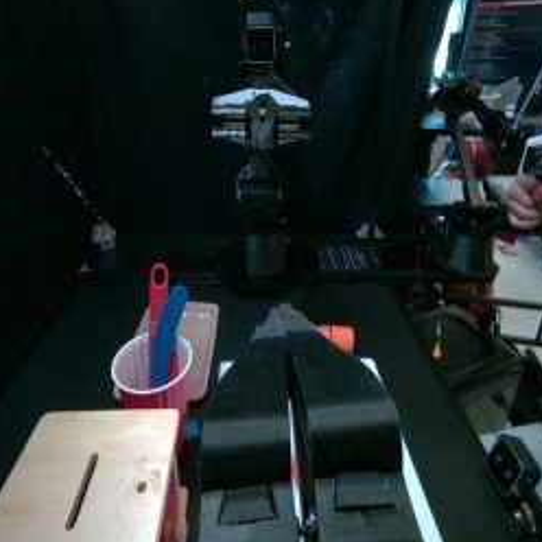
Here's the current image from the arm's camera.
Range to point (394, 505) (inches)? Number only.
2.7
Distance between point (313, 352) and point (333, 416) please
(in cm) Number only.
2.7
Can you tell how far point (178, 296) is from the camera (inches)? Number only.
15.5
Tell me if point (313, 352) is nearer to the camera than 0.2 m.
yes
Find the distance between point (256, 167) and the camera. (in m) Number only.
0.618
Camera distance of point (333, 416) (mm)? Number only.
75
